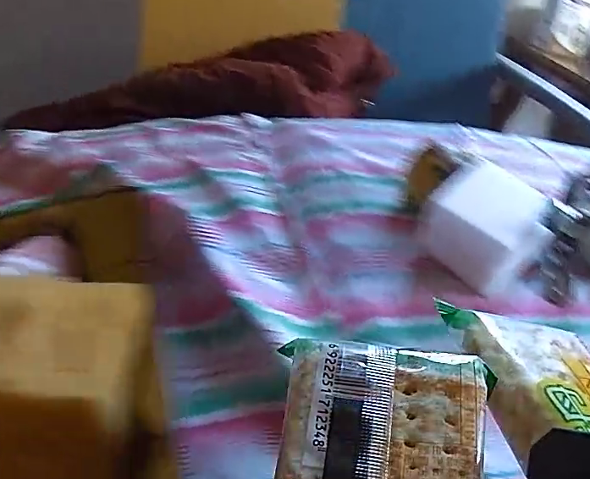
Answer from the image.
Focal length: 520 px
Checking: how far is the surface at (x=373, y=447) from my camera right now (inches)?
4 inches

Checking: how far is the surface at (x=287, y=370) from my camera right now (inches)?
9 inches

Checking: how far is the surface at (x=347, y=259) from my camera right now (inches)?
13 inches

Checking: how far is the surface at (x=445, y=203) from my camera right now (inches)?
12 inches

